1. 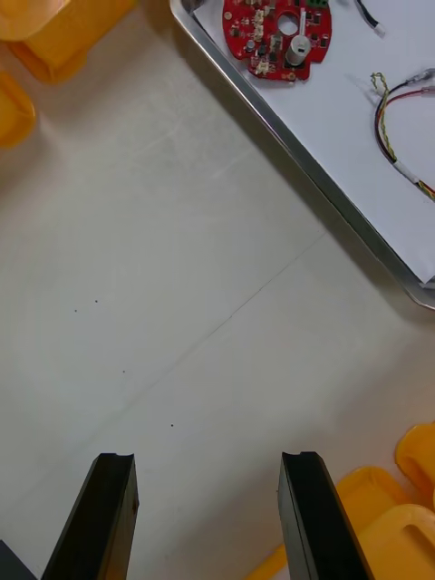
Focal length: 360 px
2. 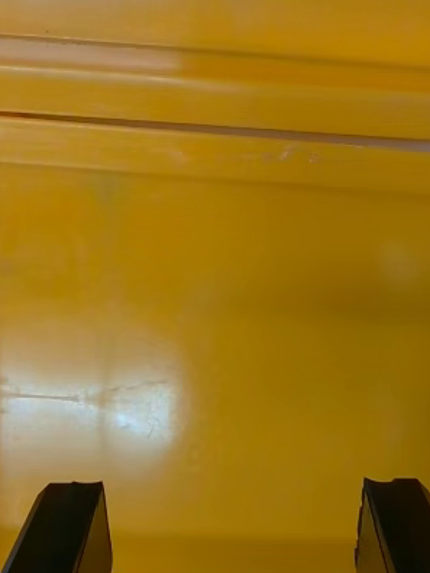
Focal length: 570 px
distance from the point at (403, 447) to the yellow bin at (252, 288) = 129mm
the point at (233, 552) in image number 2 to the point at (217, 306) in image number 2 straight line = 162mm
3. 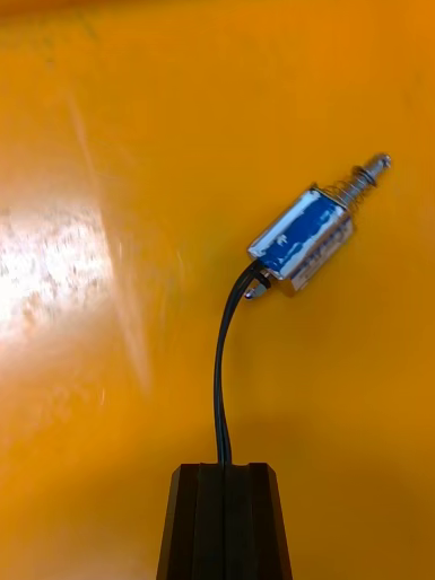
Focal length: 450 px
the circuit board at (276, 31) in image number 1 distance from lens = 283mm
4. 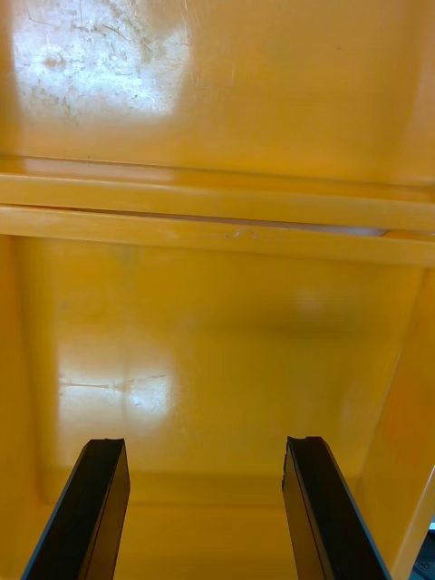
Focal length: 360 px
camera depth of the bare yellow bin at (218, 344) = 281mm
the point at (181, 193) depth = 178mm
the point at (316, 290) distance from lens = 269mm
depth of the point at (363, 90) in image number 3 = 143mm
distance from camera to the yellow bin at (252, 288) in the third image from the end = 274mm
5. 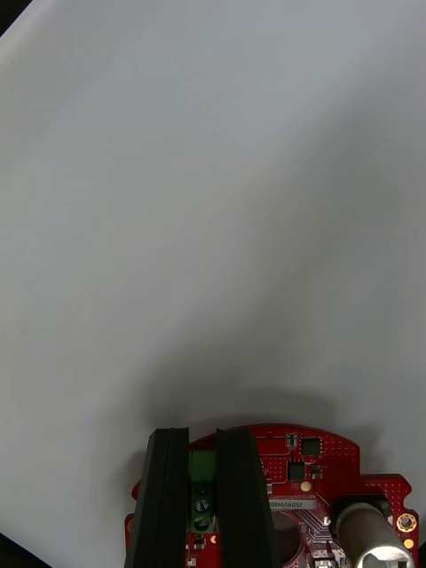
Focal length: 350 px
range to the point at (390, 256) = 111mm
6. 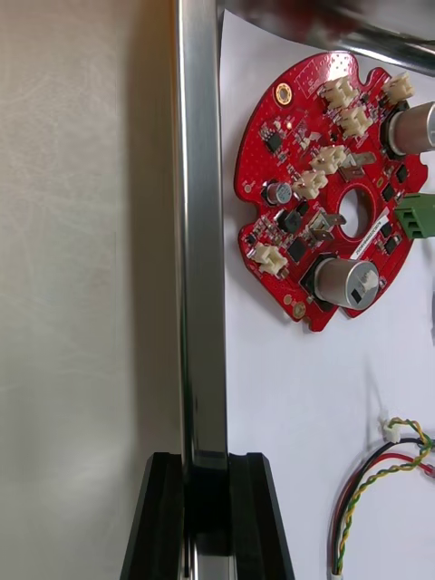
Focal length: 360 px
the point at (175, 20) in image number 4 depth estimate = 206mm
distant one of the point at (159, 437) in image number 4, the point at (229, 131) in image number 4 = the point at (159, 437) in image number 4
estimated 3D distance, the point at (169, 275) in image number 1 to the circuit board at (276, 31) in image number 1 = 213mm
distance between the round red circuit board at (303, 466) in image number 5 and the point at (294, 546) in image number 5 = 27mm
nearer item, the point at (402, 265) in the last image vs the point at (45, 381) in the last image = the point at (45, 381) in the last image
